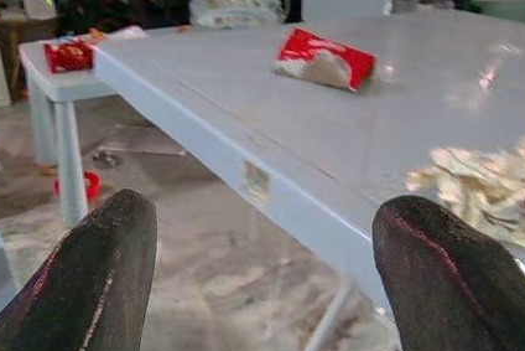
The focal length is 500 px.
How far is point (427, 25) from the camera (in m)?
0.862
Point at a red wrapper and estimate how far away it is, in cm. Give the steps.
Pixel: (308, 57)
Opposite edges: (282, 49), (373, 71)
Apparent size = sqrt((373 - 282)^2 + (71 - 49)^2) = 94 px
Real size: about 10.4 cm
Distance from the camera = focal length * real size / apparent size = 500 * 10.4 / 94 = 55.3 cm
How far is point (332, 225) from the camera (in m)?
0.315
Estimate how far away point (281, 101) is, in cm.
49.1
